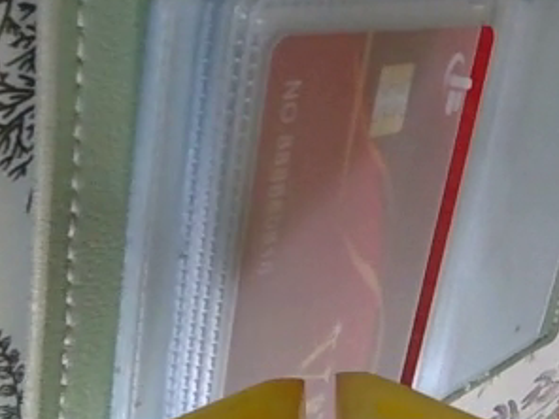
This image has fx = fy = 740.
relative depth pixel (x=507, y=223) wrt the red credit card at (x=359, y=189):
5.4 centimeters
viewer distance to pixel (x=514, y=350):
20.6 centimeters
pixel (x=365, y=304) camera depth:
12.7 centimeters
